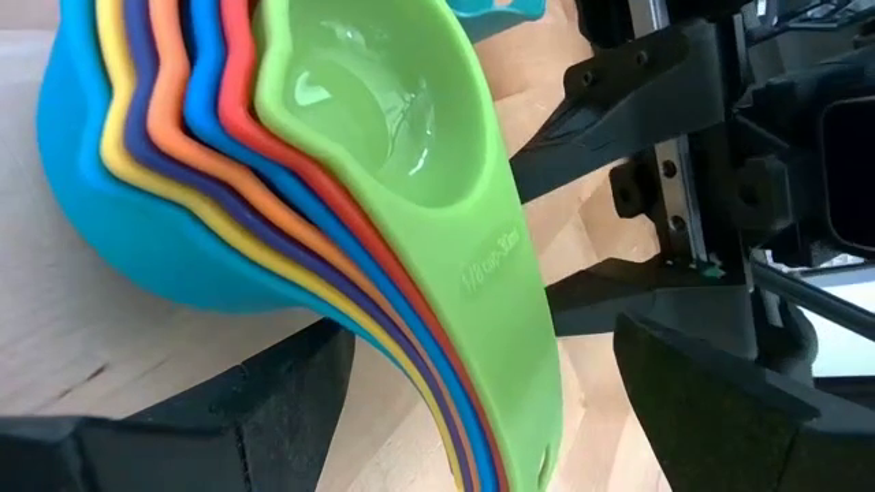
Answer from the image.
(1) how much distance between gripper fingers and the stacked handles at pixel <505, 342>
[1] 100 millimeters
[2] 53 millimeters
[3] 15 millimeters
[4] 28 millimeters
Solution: [3] 15 millimeters
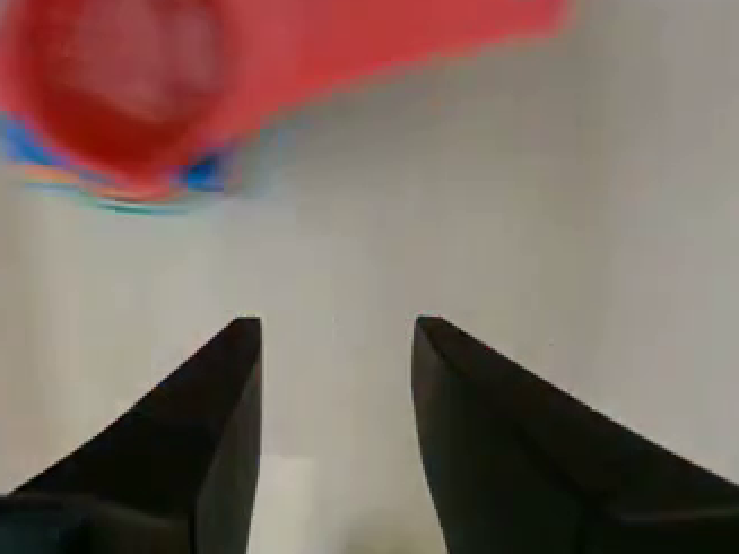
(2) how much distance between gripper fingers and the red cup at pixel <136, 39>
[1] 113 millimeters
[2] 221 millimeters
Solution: [1] 113 millimeters
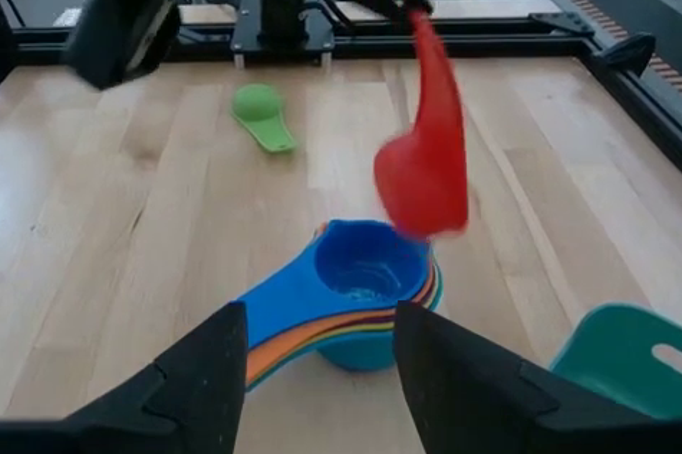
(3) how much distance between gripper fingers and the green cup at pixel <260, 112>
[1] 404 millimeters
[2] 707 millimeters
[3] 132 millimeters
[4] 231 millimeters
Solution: [1] 404 millimeters
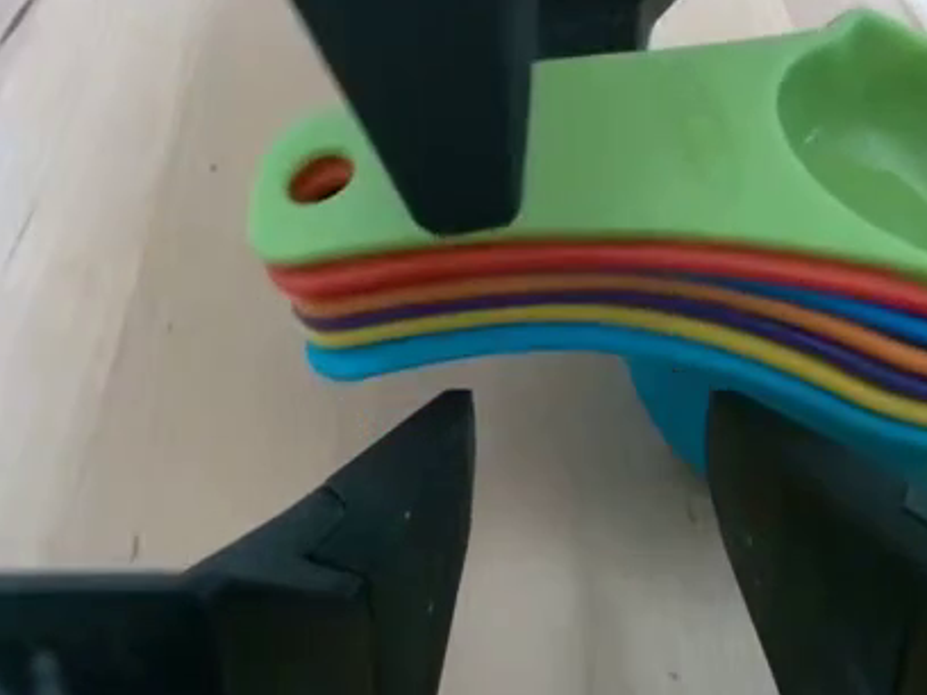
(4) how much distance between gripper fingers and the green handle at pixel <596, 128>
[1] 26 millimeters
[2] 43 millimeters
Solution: [2] 43 millimeters
